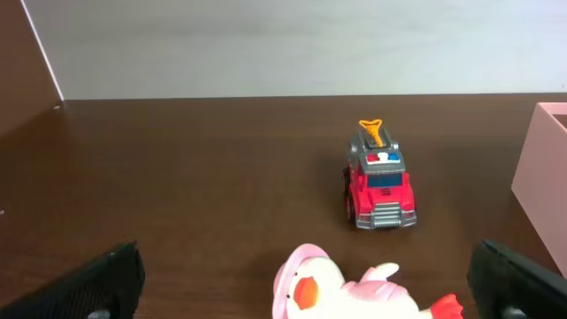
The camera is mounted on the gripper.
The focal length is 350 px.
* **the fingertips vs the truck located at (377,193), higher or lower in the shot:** lower
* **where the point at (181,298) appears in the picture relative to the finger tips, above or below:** below
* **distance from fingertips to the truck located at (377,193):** 23.9 cm
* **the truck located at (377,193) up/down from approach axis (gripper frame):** down: 11.8 cm
